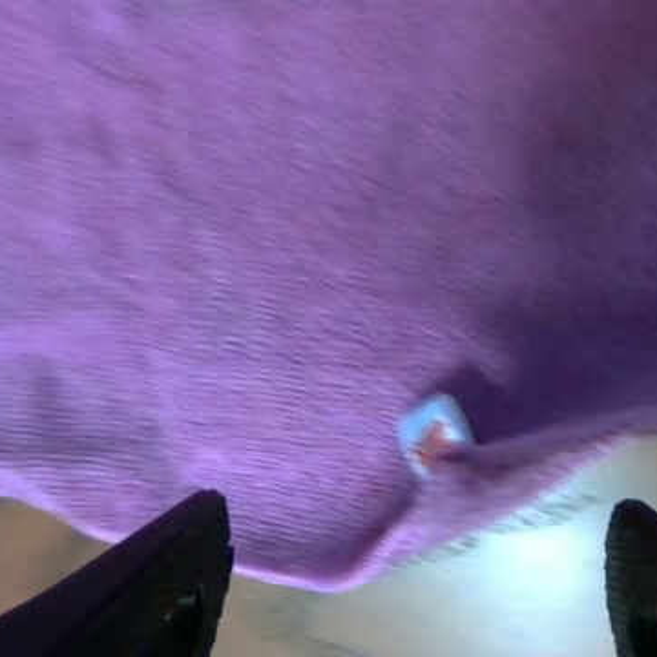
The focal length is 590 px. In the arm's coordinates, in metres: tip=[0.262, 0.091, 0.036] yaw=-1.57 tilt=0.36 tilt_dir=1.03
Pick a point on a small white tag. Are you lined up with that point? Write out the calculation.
Small white tag: pixel (435, 437)
Going straight down, the gripper lands at: (477, 432)
Gap right in the picture ≈ -0.010 m
Gap up in the picture ≈ -0.002 m
Picture right, in the arm's axes = (cos(yaw), sin(yaw)) = (cos(-1.57), sin(-1.57)) = (0.001, -1.000)
Picture up, in the arm's axes = (-sin(yaw), cos(yaw)) = (1.000, 0.001)
Move = gap right × picture right + gap up × picture up = -0.010 × (0.001, -1.000) + (-0.002) × (1.000, 0.001) = (-0.002, 0.010) m
New position = tip + move = (0.262, 0.091) + (-0.002, 0.010) = (0.260, 0.101) m
Length of the move = √((-0.002)² + 0.010²) = 0.010 m
Lined up (within 0.02 m)? 0.010 < 0.02, so yes
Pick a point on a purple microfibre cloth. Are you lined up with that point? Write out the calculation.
Purple microfibre cloth: pixel (232, 219)
Going straight down, the gripper lands at: (477, 432)
Gap right in the picture ≈ -0.064 m
Gap up in the picture ≈ 0.046 m
Picture right, in the arm's axes = (cos(yaw), sin(yaw)) = (cos(-1.57), sin(-1.57)) = (0.001, -1.000)
Picture up, in the arm's axes = (-sin(yaw), cos(yaw)) = (1.000, 0.001)
Move = gap right × picture right + gap up × picture up = -0.064 × (0.001, -1.000) + 0.046 × (1.000, 0.001) = (0.046, 0.064) m
New position = tip + move = (0.262, 0.091) + (0.046, 0.064) = (0.308, 0.155) m
Length of the move = √(0.046² + 0.064²) = 0.079 m
Lined up (within 0.02 m)? 0.079 ≥ 0.02, so no
